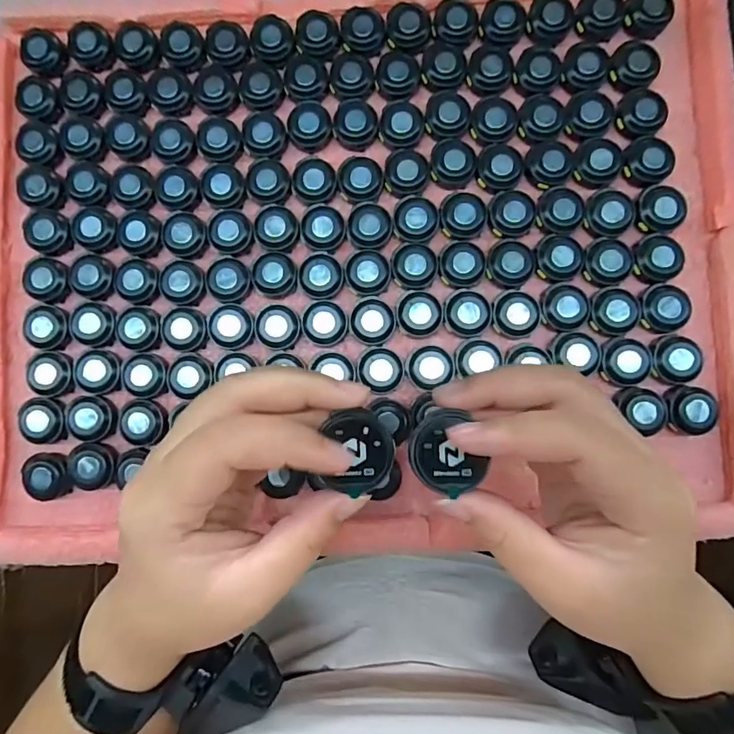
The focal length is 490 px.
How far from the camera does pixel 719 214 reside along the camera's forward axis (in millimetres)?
310

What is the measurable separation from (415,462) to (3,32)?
0.414 m

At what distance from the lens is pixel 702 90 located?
0.323 m

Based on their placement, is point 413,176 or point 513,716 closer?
point 513,716

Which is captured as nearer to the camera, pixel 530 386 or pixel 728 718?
pixel 530 386

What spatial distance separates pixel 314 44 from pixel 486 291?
20.2cm

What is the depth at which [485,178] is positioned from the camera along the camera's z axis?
1.042ft

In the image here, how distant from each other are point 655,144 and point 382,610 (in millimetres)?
349

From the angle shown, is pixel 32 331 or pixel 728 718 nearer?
pixel 728 718

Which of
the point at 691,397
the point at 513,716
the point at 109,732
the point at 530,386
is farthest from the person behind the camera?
the point at 691,397

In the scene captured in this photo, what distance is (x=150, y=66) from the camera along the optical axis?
0.334 m

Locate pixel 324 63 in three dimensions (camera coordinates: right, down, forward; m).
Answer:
(-0.029, -0.203, 0.325)

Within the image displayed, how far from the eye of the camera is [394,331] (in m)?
0.314

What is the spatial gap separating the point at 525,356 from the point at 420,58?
0.209 meters

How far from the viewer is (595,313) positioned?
307mm

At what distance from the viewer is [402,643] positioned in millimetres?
303

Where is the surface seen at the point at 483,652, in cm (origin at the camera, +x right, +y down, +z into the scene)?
(7.3, 17.8, 30.5)

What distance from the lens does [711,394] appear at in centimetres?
30.2

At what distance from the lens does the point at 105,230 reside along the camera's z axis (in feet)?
1.041

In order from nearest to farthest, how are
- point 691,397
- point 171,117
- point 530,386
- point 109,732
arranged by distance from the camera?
point 530,386 < point 109,732 < point 691,397 < point 171,117

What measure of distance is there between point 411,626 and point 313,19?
403 millimetres

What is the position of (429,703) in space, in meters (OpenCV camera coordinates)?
(0.031, 0.169, 0.244)

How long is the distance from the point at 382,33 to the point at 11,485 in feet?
1.274
